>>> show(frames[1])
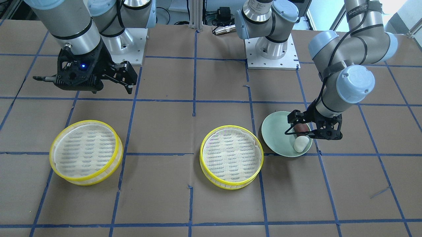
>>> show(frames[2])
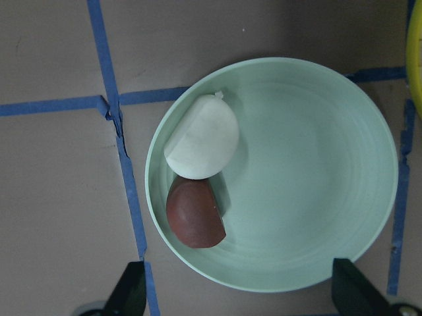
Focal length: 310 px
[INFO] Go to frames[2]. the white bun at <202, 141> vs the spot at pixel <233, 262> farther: spot at pixel <233, 262>
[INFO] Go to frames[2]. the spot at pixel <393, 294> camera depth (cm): 30.1
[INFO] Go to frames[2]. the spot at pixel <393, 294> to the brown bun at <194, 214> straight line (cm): 22.2
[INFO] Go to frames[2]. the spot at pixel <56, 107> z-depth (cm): 26.1
